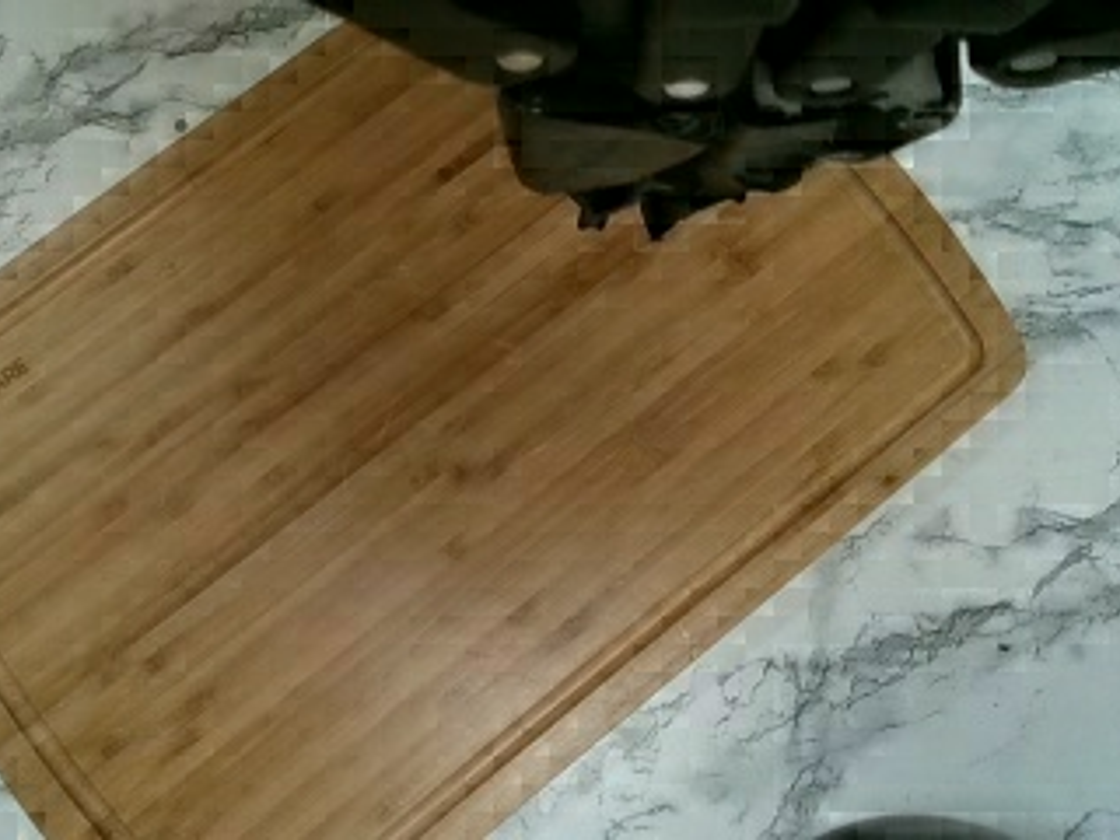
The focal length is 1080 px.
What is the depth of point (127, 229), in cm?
45.3
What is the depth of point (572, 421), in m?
0.42
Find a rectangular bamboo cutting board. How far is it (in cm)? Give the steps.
Position in the image: (418, 474)
Edges: (201, 126), (627, 712)
Size in pixels = sqrt((627 - 201)**2 + (712 - 126)**2) = 724 px
Physical size ~ 29.6 cm
Distance = focal length * physical size / size in pixels = 1080 * 29.6 / 724 = 44.2 cm
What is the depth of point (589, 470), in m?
0.42
